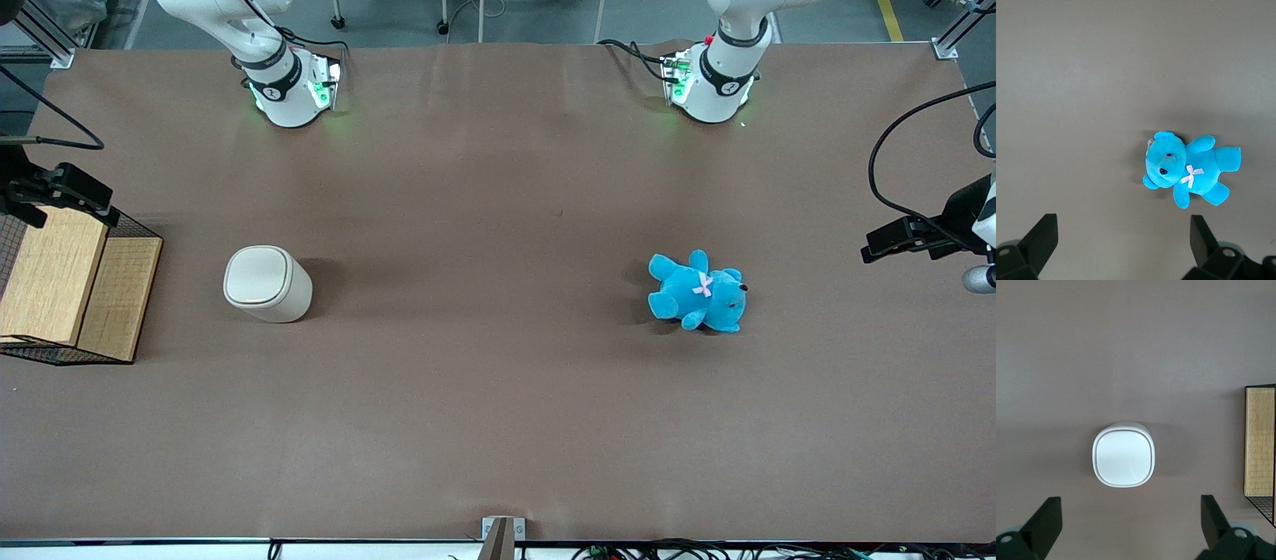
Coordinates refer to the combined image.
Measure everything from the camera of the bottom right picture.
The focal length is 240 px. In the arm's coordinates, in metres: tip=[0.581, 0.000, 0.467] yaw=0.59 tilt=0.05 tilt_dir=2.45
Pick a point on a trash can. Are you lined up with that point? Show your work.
Trash can: at (1124, 454)
Spot straight below the gripper: (1148, 418)
Gap right in the picture ≈ -0.048 m
Gap up in the picture ≈ -0.059 m
Picture right, in the arm's axes = (cos(yaw), sin(yaw)) = (cos(0.59), sin(0.59)) = (0.831, 0.556)
Picture up, in the arm's axes = (-sin(yaw), cos(yaw)) = (-0.556, 0.831)
Move = gap right * picture right + gap up * picture up = -0.048 * (0.831, 0.556) + (-0.059) * (-0.556, 0.831) = (-0.007, -0.076) m
Target = tip + move = (0.581, 0.000) + (-0.007, -0.076) = (0.574, -0.076) m
Length of the move = sqrt((-0.007)^2 + (-0.076)^2) = 0.076 m
Lined up (within 0.02 m)? 0.076 >= 0.02, so no
